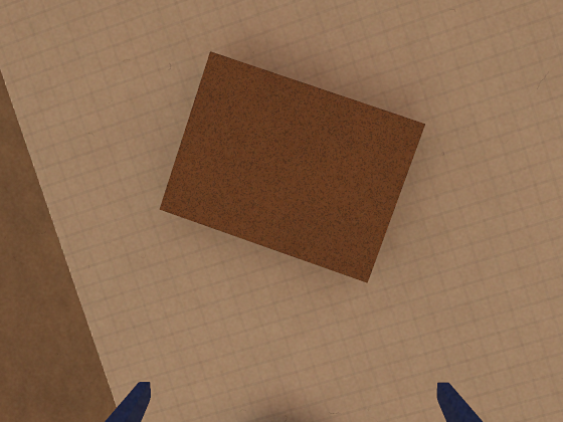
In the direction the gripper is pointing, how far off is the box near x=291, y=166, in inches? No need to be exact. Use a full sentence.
Counting only the direction the gripper points, the box near x=291, y=166 is ahead of the jaw tips by 11 inches.

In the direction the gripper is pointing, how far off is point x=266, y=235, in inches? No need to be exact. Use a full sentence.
Counting only the direction the gripper points, point x=266, y=235 is ahead of the jaw tips by 11 inches.

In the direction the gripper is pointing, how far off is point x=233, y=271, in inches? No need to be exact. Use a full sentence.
Counting only the direction the gripper points, point x=233, y=271 is ahead of the jaw tips by 12 inches.

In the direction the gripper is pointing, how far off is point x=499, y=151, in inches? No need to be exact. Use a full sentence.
Counting only the direction the gripper points, point x=499, y=151 is ahead of the jaw tips by 12 inches.

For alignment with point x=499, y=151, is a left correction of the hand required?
no

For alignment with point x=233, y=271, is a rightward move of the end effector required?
no

